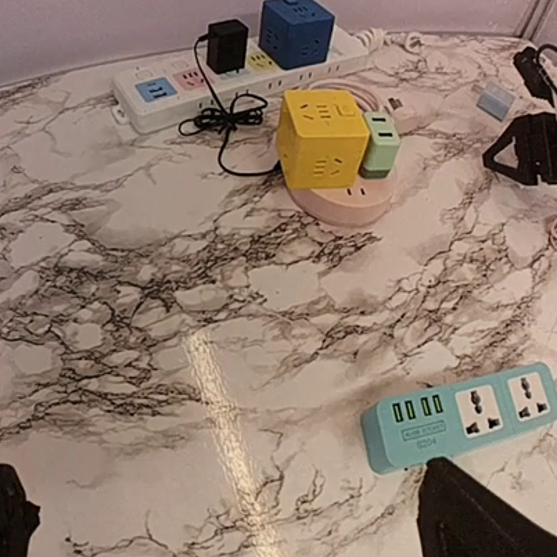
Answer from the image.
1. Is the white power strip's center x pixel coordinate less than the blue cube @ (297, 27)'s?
Yes
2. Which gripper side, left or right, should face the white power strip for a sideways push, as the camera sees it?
Left
